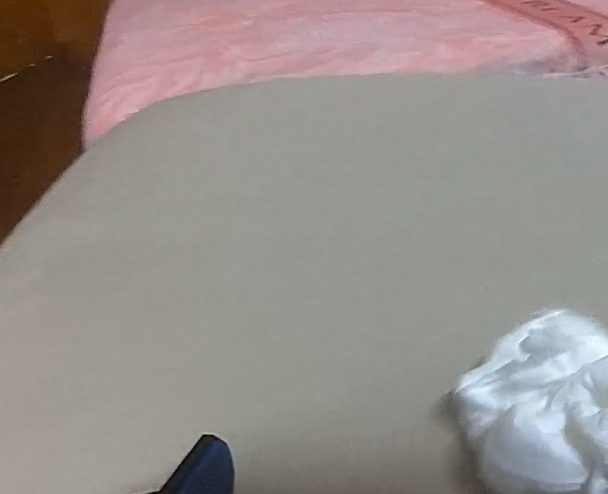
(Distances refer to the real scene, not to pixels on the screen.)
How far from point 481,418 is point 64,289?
20.2cm

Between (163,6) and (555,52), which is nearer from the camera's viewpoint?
(555,52)

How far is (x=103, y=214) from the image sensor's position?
11.19 inches

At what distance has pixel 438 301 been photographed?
0.617 feet

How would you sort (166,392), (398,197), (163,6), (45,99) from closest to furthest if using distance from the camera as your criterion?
1. (166,392)
2. (398,197)
3. (163,6)
4. (45,99)

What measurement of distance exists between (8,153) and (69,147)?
397 mm

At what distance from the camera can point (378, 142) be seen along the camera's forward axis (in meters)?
0.280

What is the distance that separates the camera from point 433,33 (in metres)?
0.608

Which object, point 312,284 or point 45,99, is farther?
point 45,99

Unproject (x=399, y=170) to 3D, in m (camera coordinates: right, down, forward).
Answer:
(0.046, -0.038, 0.257)

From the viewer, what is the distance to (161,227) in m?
0.262

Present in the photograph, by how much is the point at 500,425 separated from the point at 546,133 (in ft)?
0.636

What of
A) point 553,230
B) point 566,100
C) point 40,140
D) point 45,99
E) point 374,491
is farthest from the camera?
point 45,99

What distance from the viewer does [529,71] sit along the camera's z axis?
0.575 meters

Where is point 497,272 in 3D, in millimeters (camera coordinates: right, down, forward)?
(73, 10, 192)

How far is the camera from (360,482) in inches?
5.57

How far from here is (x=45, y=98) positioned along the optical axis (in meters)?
2.418

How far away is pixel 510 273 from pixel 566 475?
0.100 m

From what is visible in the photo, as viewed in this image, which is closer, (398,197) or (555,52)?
(398,197)

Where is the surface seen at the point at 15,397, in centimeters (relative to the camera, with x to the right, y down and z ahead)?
(-12.6, 5.8, 19.5)

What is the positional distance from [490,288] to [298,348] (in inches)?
2.91

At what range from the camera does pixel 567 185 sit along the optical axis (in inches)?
8.83

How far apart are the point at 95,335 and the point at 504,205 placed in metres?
0.187
